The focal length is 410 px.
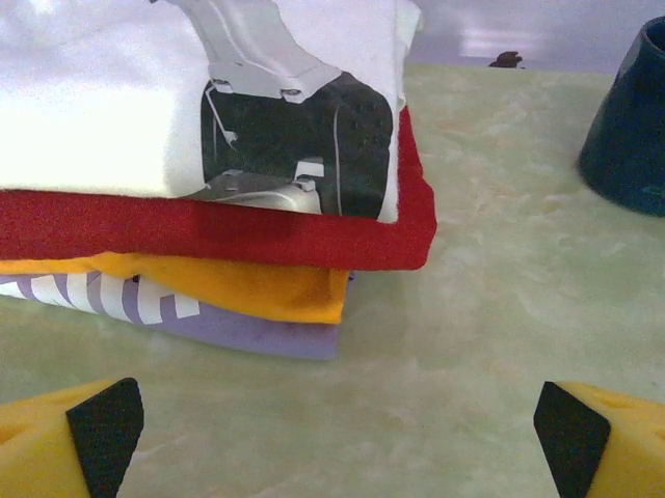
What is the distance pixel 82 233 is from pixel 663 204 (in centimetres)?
29.9

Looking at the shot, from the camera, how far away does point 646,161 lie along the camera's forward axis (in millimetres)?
225

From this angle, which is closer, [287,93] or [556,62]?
[287,93]

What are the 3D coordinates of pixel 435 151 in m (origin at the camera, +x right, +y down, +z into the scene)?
(0.073, -0.068, 0.287)

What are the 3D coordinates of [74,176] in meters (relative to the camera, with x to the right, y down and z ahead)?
(-0.084, -0.023, 0.132)

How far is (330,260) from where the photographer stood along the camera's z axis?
0.526 feet

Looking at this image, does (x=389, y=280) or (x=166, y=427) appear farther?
(x=389, y=280)

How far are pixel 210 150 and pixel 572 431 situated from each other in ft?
0.39

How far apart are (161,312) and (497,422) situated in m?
0.15

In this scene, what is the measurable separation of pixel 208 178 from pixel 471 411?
0.14 meters

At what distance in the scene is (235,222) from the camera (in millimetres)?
149

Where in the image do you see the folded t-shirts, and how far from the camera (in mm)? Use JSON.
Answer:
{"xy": [156, 125], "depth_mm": 126}

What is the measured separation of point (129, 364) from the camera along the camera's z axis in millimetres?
178

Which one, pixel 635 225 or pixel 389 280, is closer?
pixel 389 280

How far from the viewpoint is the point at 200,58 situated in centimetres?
13.7

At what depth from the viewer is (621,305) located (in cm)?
20.1

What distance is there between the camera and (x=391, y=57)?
15.4cm

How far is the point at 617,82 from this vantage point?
232mm
